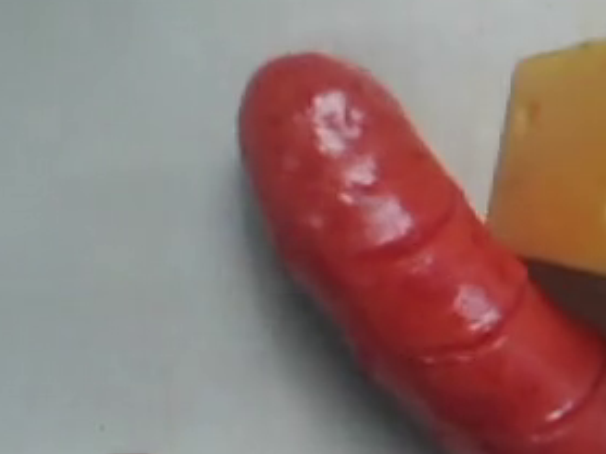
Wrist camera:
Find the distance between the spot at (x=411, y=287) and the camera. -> The camera sees the spot at (x=411, y=287) at a depth of 14.8 cm.
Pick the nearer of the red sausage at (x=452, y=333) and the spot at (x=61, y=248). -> Depth-wise, of the red sausage at (x=452, y=333) and the spot at (x=61, y=248), the nearer is the red sausage at (x=452, y=333).
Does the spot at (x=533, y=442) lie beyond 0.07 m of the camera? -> Yes
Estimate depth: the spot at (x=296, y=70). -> In this image, the depth of the spot at (x=296, y=70) is roughly 15.7 cm.
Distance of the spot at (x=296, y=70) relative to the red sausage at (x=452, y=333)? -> A straight line from the red sausage at (x=452, y=333) to the spot at (x=296, y=70) would be 4.4 cm long.
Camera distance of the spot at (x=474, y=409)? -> The spot at (x=474, y=409) sits 14.7 cm from the camera.
